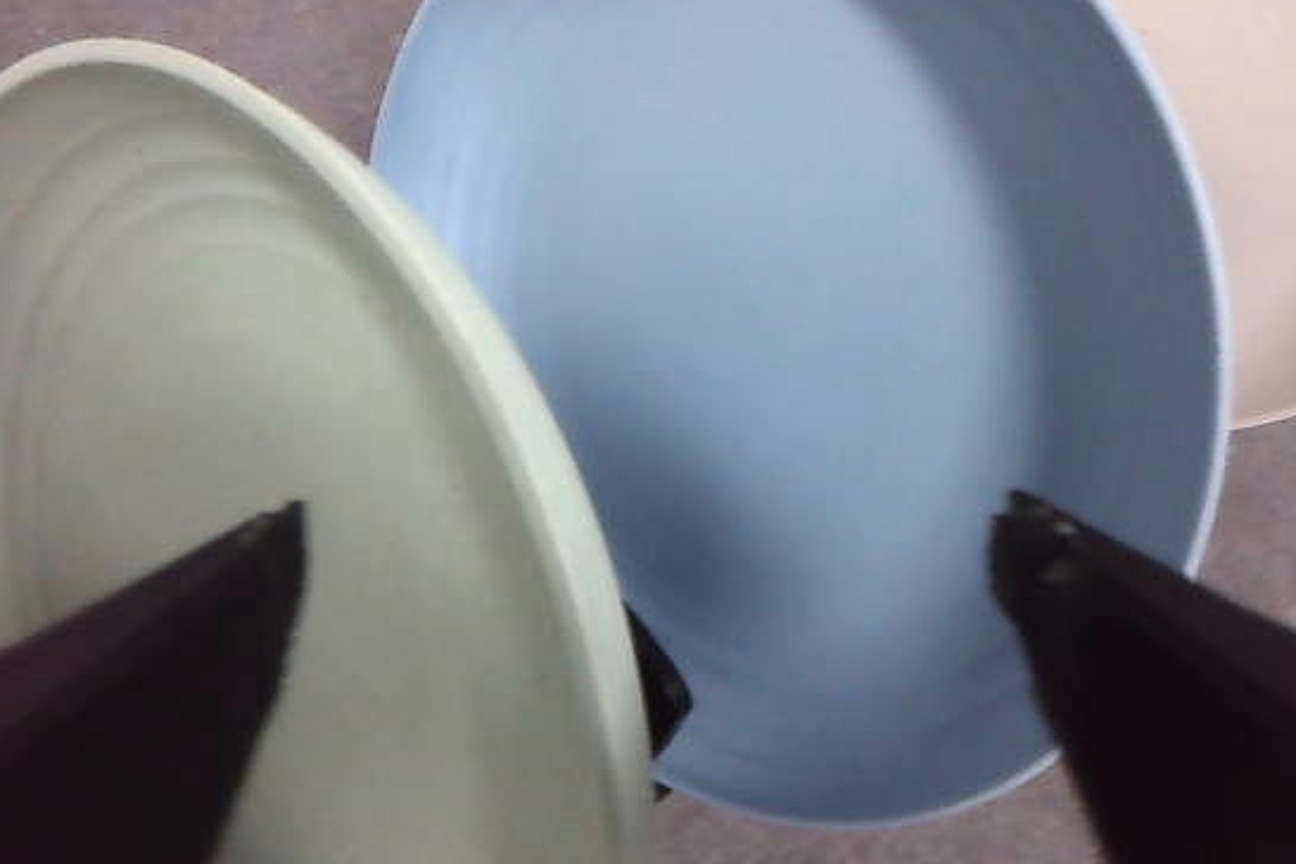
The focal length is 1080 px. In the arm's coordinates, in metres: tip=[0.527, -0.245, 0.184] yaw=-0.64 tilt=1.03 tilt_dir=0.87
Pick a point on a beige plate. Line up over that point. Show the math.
Beige plate: pixel (169, 324)
Going straight down, the gripper lands at: (590, 849)
Error right in the image ≈ -0.082 m
Error up in the image ≈ 0.057 m
Image right, in the arm's axes = (cos(yaw), sin(yaw)) = (cos(-0.64), sin(-0.64)) = (0.802, -0.597)
Image up, in the arm's axes = (-sin(yaw), cos(yaw)) = (0.597, 0.802)
Move = error right × image right + error up × image up = -0.082 × (0.802, -0.597) + 0.057 × (0.597, 0.802) = (-0.032, 0.095) m
New position = tip + move = (0.527, -0.245) + (-0.032, 0.095) = (0.495, -0.150) m
Distance to move = √((-0.032)² + 0.095²) = 0.100 m
Lined up before moving (within 0.02 m)? 0.100 ≥ 0.02, so no
